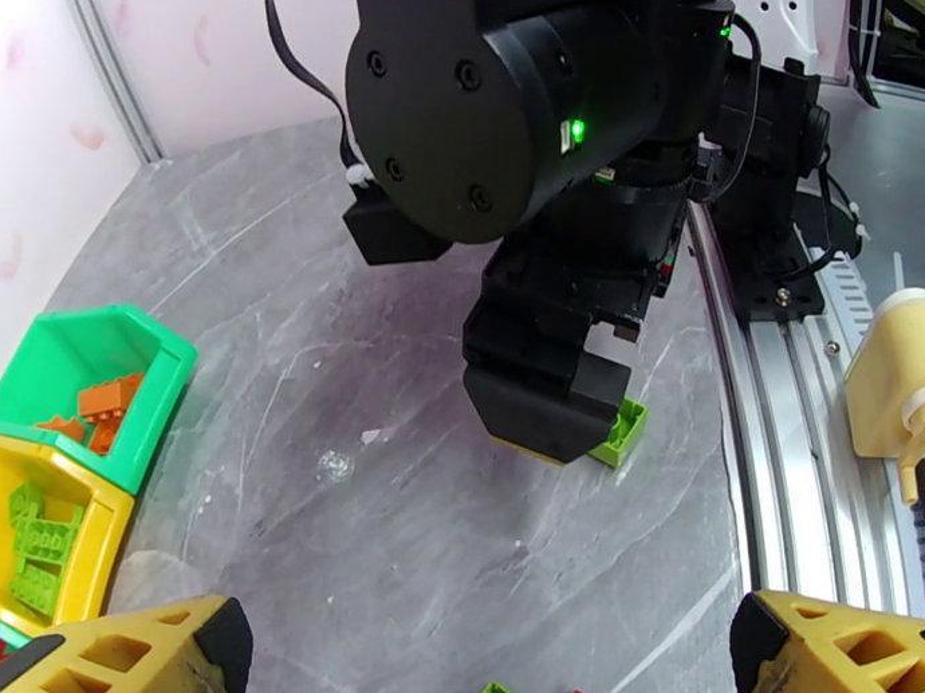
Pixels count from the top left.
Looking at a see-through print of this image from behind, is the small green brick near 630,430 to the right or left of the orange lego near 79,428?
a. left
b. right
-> a.
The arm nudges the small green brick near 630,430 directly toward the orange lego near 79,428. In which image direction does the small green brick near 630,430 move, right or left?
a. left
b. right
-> a.
